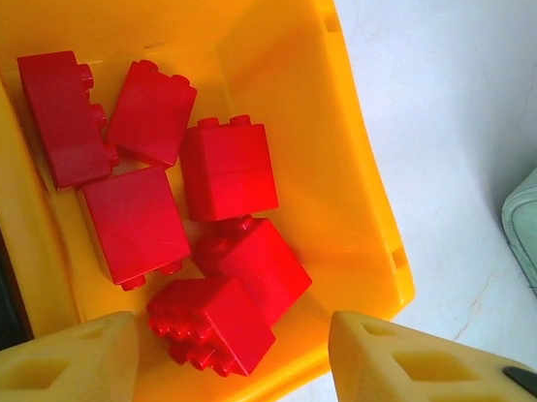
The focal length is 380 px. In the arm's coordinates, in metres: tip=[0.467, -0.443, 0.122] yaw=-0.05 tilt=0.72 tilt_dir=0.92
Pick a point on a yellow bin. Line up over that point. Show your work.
Yellow bin: pixel (247, 26)
Where the gripper would land: (154, 293)
Error right in the image: about 0.031 m
Error up in the image: about 0.113 m
Image right, in the arm's axes = (cos(yaw), sin(yaw)) = (cos(-0.05), sin(-0.05)) = (0.999, -0.050)
Image up, in the arm's axes = (-sin(yaw), cos(yaw)) = (0.050, 0.999)
Move = error right * image right + error up * image up = 0.031 * (0.999, -0.050) + 0.113 * (0.050, 0.999) = (0.037, 0.111) m
New position = tip + move = (0.467, -0.443) + (0.037, 0.111) = (0.504, -0.332) m
Distance to move = sqrt(0.037^2 + 0.111^2) = 0.117 m
Lined up already (within 0.02 m)? 0.117 >= 0.02, so no
